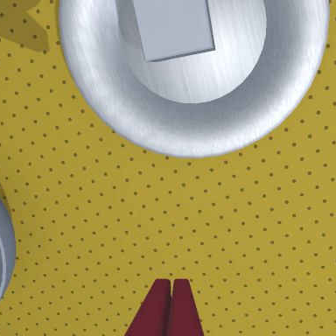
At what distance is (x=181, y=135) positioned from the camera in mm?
329

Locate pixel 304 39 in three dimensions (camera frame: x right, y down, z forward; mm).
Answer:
(109, -102, 291)

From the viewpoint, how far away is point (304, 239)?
349mm

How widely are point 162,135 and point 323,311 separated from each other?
23.8 centimetres

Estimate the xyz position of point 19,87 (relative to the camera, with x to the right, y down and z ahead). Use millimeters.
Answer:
(-138, -75, 355)

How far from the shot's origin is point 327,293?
1.182 feet

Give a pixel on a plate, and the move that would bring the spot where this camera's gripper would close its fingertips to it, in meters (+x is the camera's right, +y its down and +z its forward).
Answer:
[197,86], offset (0.024, -0.110, 0.209)

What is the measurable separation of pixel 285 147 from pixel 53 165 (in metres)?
0.221

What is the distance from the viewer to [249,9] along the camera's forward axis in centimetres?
30.1

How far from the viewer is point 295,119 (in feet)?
1.055

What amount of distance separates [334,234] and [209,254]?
121 mm

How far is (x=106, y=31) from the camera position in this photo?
1.053 feet

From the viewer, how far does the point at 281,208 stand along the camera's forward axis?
1.132ft

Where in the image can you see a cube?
[173, 28]

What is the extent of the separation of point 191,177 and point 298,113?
111mm

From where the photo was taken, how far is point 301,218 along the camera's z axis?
344mm
